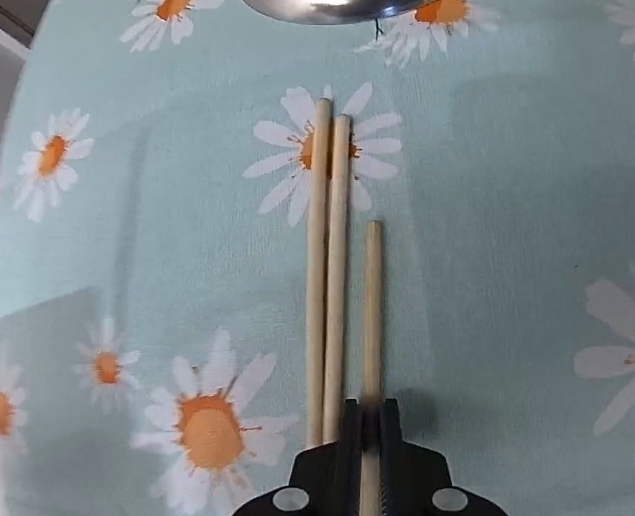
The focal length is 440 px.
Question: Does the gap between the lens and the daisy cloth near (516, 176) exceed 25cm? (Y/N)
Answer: N

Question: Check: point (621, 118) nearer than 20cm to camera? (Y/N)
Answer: Y

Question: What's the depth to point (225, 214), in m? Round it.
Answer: 0.16m, roughly.

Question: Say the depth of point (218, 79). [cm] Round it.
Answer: Roughly 17cm from the viewpoint.

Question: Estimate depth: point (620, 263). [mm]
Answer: Somewhere near 113mm.

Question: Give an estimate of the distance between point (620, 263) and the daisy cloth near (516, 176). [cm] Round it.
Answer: Close to 4cm.

